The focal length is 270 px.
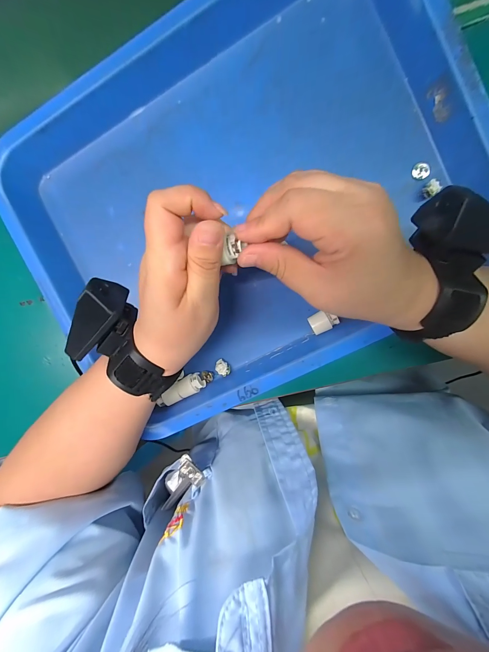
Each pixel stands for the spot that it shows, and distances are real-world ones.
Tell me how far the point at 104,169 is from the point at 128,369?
0.810ft

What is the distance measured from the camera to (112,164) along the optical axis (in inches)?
12.09

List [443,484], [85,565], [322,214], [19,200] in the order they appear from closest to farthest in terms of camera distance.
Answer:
[322,214] < [443,484] < [85,565] < [19,200]

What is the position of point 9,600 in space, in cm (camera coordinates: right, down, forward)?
(-15.6, 18.2, 18.1)

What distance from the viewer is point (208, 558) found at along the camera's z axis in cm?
18.1

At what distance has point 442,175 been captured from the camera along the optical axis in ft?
0.862

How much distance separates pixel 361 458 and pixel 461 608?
0.091m

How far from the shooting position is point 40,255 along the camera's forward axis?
0.285 m

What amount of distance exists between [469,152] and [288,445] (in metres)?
0.296

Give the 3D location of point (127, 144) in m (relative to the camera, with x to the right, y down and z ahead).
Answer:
(-0.129, -0.201, 0.300)

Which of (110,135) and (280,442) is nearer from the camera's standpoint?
(280,442)

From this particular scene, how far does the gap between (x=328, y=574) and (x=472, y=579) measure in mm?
81

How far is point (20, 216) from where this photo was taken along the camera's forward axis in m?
0.285

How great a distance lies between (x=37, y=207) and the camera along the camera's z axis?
1.001ft

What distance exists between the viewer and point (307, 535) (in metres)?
0.155

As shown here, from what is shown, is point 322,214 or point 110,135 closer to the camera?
point 322,214

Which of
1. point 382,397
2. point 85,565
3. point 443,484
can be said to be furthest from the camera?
point 382,397

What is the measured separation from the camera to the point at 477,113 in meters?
0.222

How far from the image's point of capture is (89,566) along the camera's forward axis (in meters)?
0.197

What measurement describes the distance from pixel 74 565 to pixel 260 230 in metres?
0.264

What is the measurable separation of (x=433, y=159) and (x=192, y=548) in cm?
38.8

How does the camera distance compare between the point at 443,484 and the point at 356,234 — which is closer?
the point at 356,234

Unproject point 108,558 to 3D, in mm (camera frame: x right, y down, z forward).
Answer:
(-103, 175, 206)
